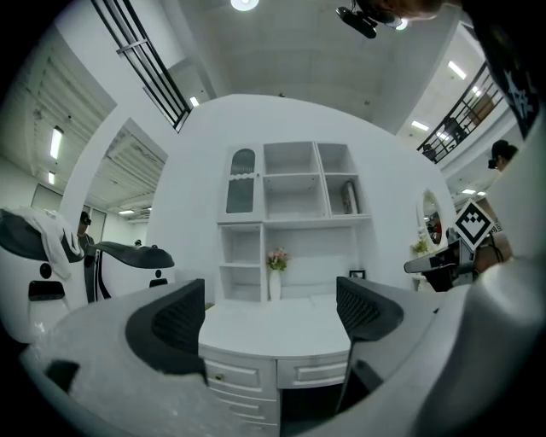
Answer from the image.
Q1. Give an estimate of the distance between the cabinet door located at (241, 181) and the spot at (158, 164). [mm]
A1. 2087 millimeters

Q2. From the camera's point of view, is the spot at (272, 198) or the cabinet door located at (241, 181) farther away?
A2. the spot at (272, 198)

Q3. How far does the spot at (272, 198) sit from the spot at (309, 311) in mm?
A3. 844 millimeters

Q4. Find the real distance, not the image one, between the spot at (243, 171) and the spot at (204, 223). [mm]
A4. 591 millimeters

Q5. Find the depth of the spot at (158, 164). [mm]
A5. 1705 millimeters

Q6. how far is it the spot at (210, 233) to the spot at (362, 140)
[mm]
A6. 1877 millimeters

Q7. Is the distance from the camera to the spot at (243, 171) smaller than the distance from the camera to the spot at (204, 223)? (yes/no)
A7. yes

Q8. please estimate depth for the spot at (210, 233)
[mm]
A8. 1046 millimeters

